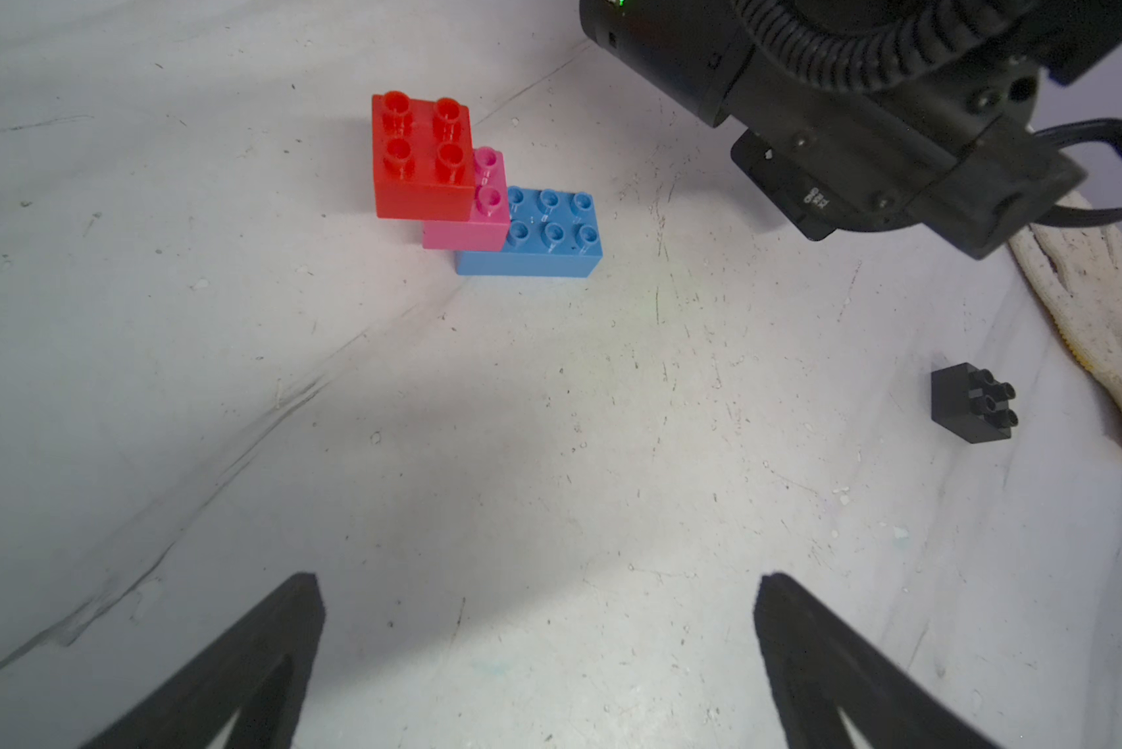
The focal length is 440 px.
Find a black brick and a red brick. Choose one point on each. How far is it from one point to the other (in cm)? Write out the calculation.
Black brick: at (973, 403), depth: about 24.6 cm
Red brick: at (422, 157), depth: about 14.3 cm
Offset across the image: about 29.1 cm
Depth offset = 24.6 - 14.3 = 10.3 cm
Straight-line distance = sqrt(offset across the image^2 + depth offset^2) = sqrt(29.1^2 + 10.3^2) = 30.9 cm
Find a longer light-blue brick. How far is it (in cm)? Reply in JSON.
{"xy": [538, 238], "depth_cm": 19.3}
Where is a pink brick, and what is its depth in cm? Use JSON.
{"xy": [470, 224], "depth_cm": 16.3}
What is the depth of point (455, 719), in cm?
14.6
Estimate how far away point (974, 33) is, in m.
0.090
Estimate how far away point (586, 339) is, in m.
0.206
